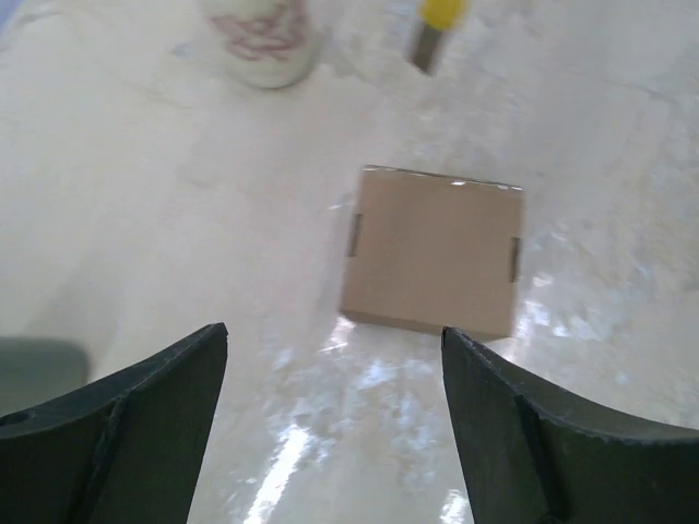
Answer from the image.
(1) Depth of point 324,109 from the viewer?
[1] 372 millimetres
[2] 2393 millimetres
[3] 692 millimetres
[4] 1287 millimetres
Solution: 1
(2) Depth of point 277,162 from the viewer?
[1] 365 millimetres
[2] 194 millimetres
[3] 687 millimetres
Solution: 1
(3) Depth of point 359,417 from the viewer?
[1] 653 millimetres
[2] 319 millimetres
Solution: 2
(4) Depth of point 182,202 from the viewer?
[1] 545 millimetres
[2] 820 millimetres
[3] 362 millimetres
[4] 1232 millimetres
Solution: 3
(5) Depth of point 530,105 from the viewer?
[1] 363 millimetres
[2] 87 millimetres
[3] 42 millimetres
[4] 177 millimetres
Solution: 1
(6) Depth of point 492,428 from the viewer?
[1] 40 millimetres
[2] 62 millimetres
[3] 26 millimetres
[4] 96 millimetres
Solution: 4
